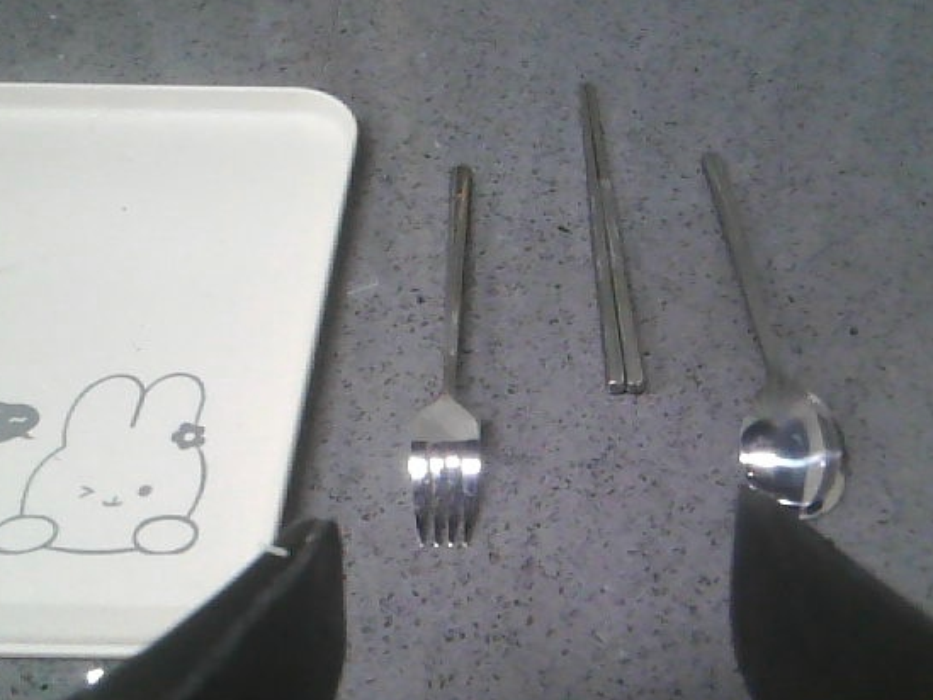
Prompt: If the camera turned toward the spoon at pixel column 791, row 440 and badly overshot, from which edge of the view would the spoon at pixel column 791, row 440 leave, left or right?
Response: left

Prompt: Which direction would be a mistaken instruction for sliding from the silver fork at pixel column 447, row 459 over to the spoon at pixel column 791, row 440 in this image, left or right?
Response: left

